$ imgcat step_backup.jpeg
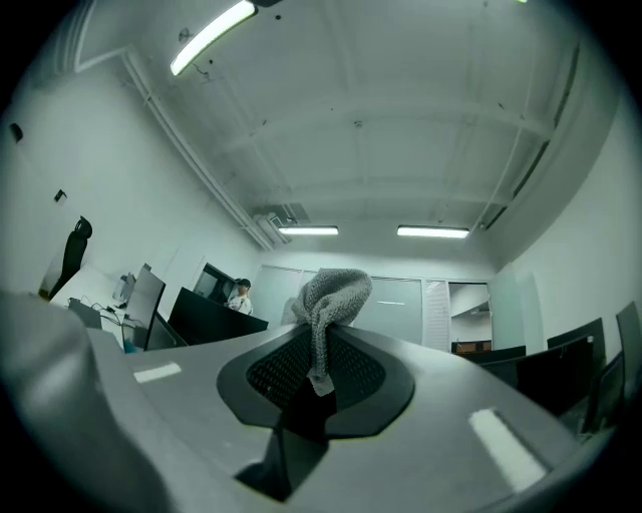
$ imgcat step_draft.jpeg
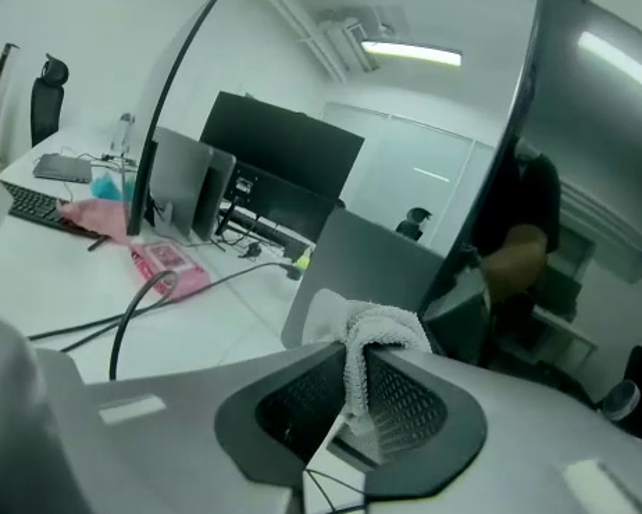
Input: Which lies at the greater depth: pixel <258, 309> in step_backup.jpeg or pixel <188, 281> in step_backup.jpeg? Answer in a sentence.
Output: Between pixel <258, 309> in step_backup.jpeg and pixel <188, 281> in step_backup.jpeg, the more distant from the lens is pixel <258, 309> in step_backup.jpeg.
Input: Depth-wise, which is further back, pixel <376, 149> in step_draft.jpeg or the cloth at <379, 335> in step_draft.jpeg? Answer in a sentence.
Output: Of the two, pixel <376, 149> in step_draft.jpeg and the cloth at <379, 335> in step_draft.jpeg, the farther is pixel <376, 149> in step_draft.jpeg.
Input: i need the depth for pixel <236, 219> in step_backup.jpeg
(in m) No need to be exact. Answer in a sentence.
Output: The image puts pixel <236, 219> in step_backup.jpeg at a depth of 2.8 metres.
